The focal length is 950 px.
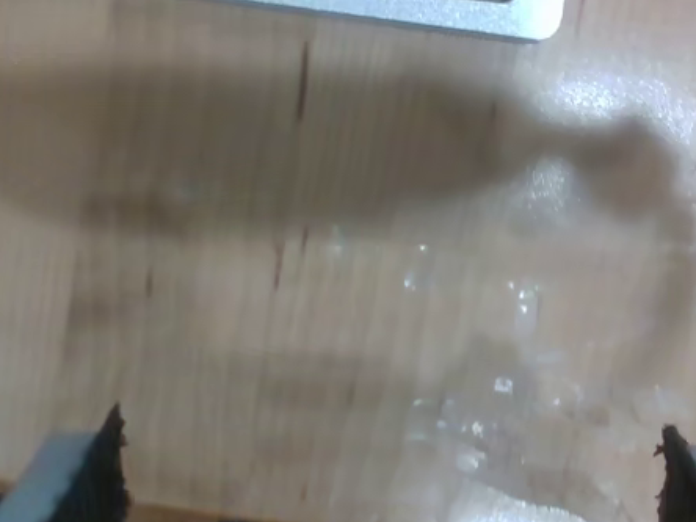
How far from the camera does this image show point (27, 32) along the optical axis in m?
0.21

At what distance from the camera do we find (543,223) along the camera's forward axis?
0.21 metres

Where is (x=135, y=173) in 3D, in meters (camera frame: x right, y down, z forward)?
(-0.046, -0.019, 0.211)

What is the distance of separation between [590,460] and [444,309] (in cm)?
4.9

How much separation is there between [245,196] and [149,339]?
1.51 inches

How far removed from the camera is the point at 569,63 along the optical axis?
0.674 ft

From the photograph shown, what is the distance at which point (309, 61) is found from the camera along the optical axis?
0.21 m

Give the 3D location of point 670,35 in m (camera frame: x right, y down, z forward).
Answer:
(0.070, -0.049, 0.204)

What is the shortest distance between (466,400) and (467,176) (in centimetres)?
5.1

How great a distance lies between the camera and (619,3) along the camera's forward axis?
0.20 meters

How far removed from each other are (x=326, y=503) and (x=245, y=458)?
0.02 meters

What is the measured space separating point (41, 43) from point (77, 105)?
1.5 cm

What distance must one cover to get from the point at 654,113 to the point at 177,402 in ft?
0.41

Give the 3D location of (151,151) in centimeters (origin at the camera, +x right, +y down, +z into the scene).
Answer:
(-4.3, -2.4, 21.0)

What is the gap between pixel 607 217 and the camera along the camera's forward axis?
21.1 cm

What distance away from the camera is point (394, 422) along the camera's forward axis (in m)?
0.22

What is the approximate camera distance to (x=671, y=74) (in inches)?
8.10

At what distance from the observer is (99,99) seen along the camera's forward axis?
208 millimetres
